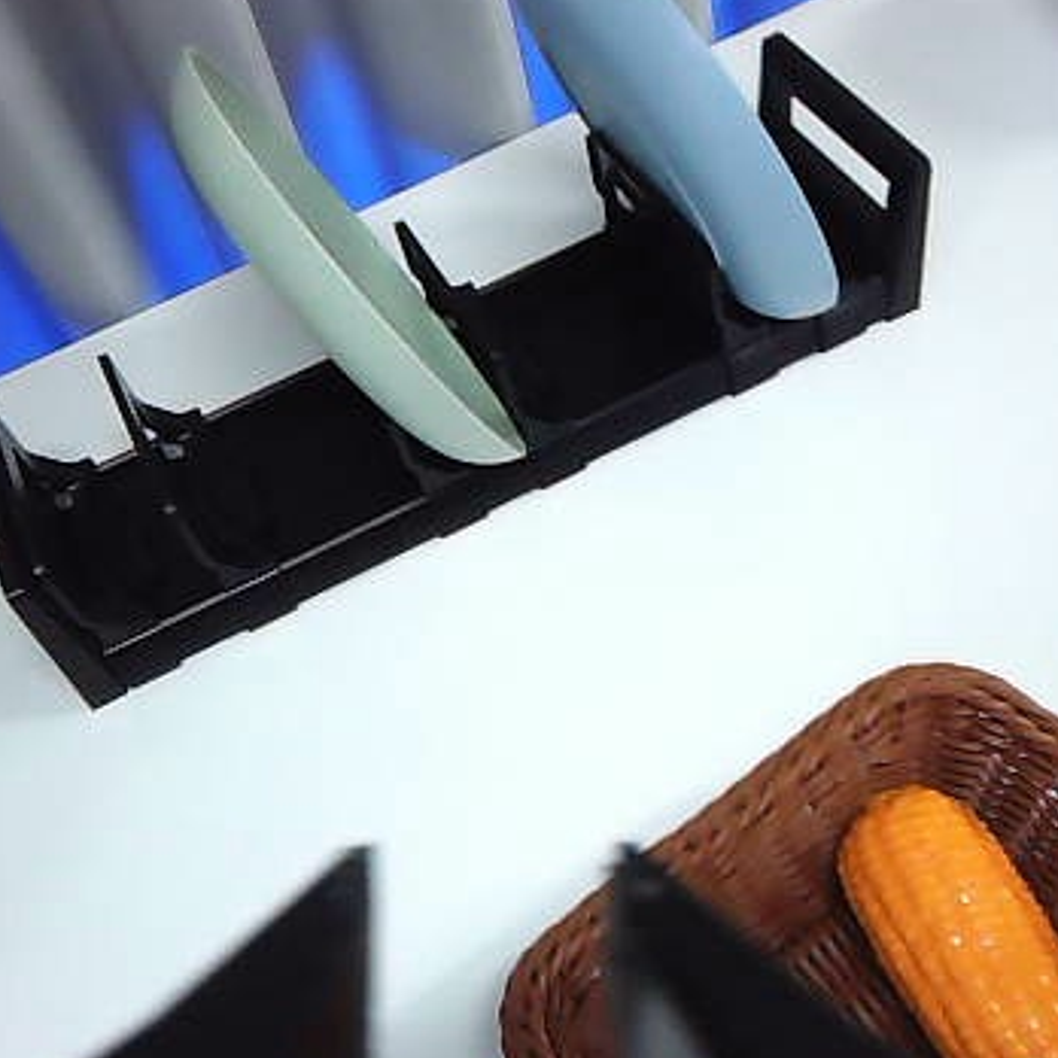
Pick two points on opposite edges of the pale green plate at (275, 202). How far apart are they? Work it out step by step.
Physical size: about 17.8 cm
Edges: (173, 85), (492, 460)
Size in pixels = sqrt((492 - 173)^2 + (460 - 85)^2) = 492 px
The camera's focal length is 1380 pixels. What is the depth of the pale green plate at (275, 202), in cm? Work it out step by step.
Depth = focal length * physical size / size in pixels = 1380 * 17.8 / 492 = 49.9 cm
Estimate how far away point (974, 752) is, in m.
0.442
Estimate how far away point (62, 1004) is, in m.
0.511
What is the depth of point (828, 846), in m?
0.459
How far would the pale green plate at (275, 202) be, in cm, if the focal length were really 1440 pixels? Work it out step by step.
Depth = focal length * physical size / size in pixels = 1440 * 17.8 / 492 = 52.1 cm
